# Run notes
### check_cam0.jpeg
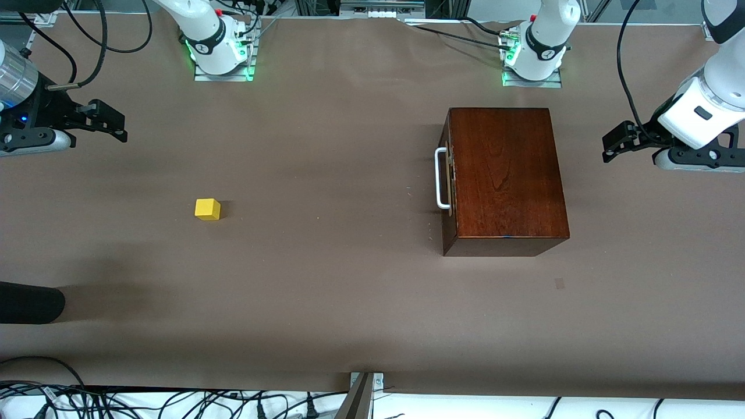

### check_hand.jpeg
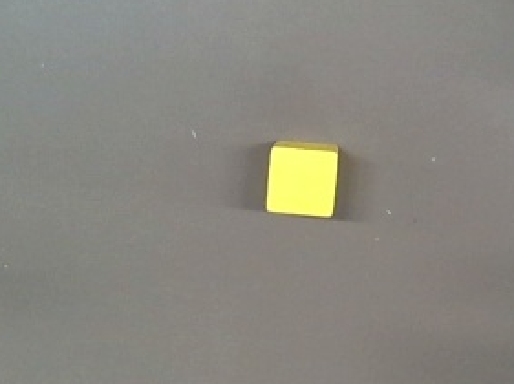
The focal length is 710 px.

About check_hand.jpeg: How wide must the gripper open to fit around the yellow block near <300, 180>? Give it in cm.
I'd say 5.4 cm.

